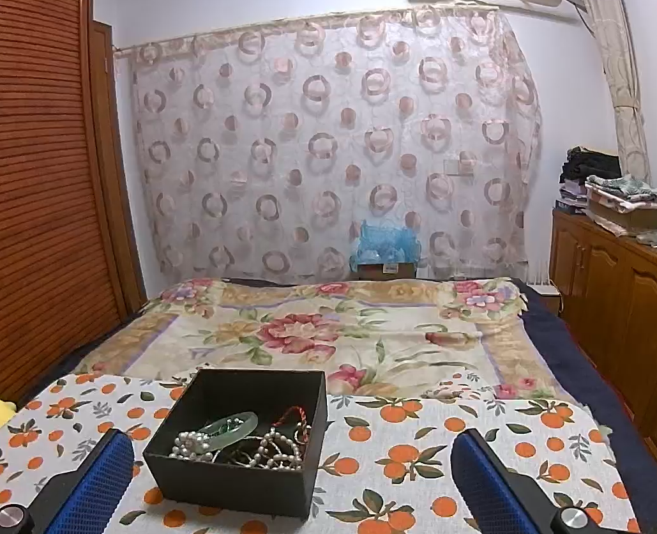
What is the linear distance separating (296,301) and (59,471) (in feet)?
3.862

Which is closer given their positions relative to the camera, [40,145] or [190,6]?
[40,145]

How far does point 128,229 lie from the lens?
2177mm

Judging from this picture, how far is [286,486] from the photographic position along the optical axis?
244 mm

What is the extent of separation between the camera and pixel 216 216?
224.2 centimetres

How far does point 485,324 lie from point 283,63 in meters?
1.682

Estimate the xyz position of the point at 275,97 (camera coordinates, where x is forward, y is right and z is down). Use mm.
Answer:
(2027, -270, -945)

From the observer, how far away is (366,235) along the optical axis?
2.179m

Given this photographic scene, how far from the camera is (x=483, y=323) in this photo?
1192mm

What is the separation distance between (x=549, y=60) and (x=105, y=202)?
91.83 inches

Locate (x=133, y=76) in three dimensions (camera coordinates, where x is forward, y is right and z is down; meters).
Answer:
(2.029, -1.154, -1.234)

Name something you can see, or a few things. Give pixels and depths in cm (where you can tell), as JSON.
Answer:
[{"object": "box", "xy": [231, 485], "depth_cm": 25.0}, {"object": "bangle", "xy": [231, 428]}]

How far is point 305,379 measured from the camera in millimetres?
356

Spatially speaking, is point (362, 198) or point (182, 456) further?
point (362, 198)

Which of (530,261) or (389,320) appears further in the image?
(530,261)

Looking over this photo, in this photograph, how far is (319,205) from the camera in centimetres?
217.9

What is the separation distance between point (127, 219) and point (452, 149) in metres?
1.915

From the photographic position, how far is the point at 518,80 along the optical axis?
5.956ft
